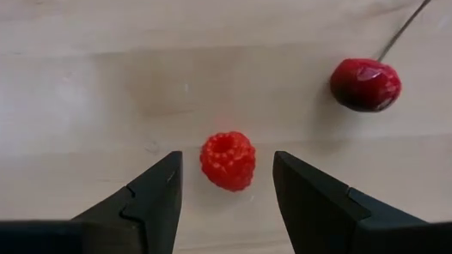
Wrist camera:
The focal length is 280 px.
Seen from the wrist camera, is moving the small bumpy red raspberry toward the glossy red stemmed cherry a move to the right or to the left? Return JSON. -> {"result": "right"}
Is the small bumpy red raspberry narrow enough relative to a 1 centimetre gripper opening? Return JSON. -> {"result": false}
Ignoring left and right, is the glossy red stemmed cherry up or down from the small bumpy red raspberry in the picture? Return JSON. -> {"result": "up"}
